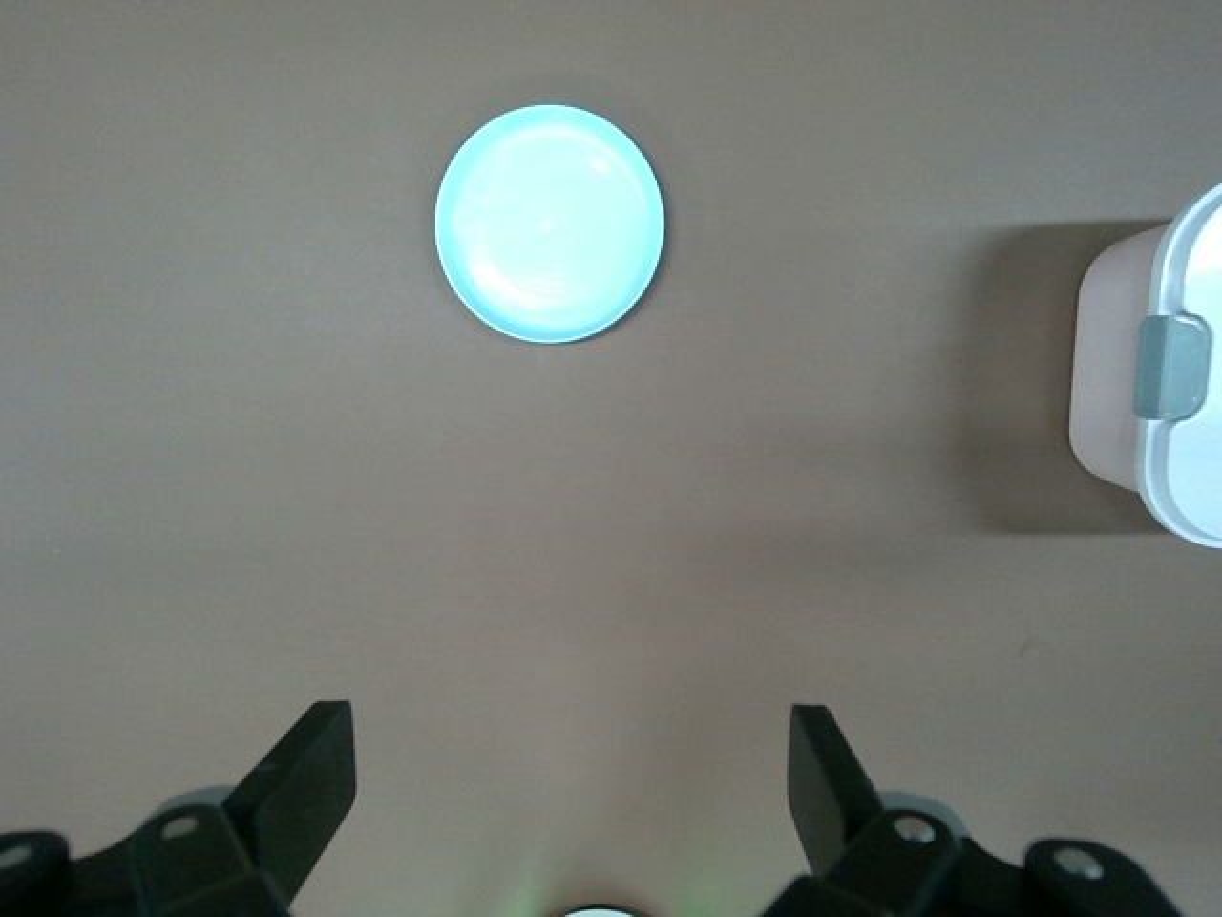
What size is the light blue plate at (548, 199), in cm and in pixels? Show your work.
True size ≈ 18.7 cm
Edge pixels: (549, 106), (549, 342)
Apparent size = 342 − 106 = 236 px
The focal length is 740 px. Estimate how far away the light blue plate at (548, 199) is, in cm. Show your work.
Distance from the camera = focal length × true size ÷ apparent size = 740 × 18.7 ÷ 236 = 58.6 cm
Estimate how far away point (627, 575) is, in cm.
65.9
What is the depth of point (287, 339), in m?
0.637
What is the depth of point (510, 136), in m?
0.595
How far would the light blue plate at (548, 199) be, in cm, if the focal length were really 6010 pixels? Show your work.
Distance from the camera = focal length × true size ÷ apparent size = 6010 × 18.7 ÷ 236 = 476.2 cm
